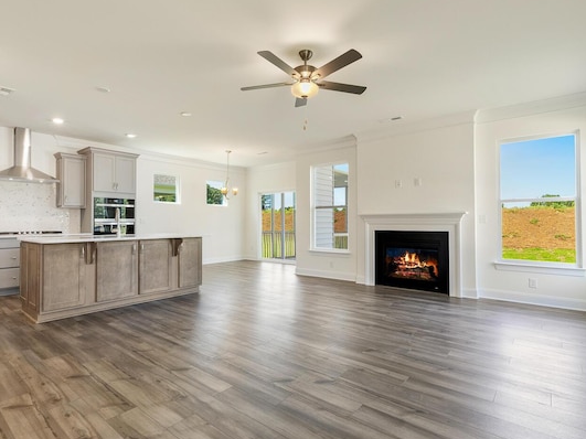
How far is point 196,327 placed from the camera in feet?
12.0

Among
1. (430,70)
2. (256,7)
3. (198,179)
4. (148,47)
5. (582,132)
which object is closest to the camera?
(256,7)

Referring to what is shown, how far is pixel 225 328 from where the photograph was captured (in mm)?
3641

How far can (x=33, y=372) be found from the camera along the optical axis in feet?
8.16

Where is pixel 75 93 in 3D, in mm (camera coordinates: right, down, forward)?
(-2829, -1639, 4230)

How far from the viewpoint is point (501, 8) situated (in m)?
2.76

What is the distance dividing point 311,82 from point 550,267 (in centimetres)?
430

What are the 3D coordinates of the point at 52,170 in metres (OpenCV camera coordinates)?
(-4.61, -0.94, 6.19)

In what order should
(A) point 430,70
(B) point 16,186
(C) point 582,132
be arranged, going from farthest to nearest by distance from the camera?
(B) point 16,186, (C) point 582,132, (A) point 430,70

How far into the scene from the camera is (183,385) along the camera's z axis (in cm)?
235

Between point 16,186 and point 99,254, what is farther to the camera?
point 16,186

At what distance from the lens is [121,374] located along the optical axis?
2.50m

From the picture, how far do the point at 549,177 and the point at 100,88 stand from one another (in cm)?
621

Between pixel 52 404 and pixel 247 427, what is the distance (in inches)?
50.6

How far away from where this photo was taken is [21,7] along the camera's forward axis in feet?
8.33

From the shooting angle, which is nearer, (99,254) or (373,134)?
(99,254)

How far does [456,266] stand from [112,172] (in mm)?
6503

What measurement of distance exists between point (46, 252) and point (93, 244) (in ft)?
1.72

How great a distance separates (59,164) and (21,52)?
11.6 feet

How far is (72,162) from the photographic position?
625 cm

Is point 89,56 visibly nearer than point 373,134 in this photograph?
Yes

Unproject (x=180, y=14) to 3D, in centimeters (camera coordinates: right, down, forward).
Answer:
(-93, -167, 272)

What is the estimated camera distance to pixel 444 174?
18.6 feet
